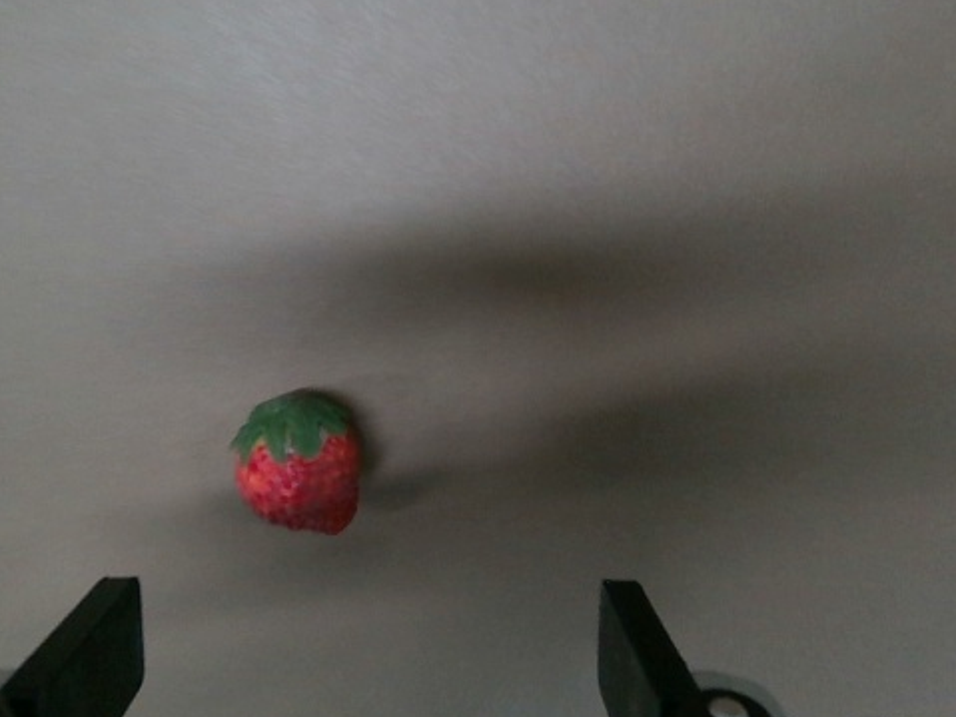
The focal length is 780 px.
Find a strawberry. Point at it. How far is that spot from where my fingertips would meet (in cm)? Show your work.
Where the fingertips would meet: pixel (372, 596), depth ≈ 16.4 cm
Strawberry: pixel (298, 446), depth ≈ 19.2 cm
Forward = object depth - fingertip depth = 19.2 - 16.4 = 2.8 cm
Right of the fingertips ≈ -2.0 cm
Down from the fingertips ≈ -2.7 cm
Distance = sqrt(forward^2 + right^2 + down^2) = sqrt(2.8^2 + (-2.0)^2 + (-2.7)^2) = 4.4 cm
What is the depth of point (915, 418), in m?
0.206
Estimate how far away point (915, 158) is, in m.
0.193
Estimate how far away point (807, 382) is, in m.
0.205
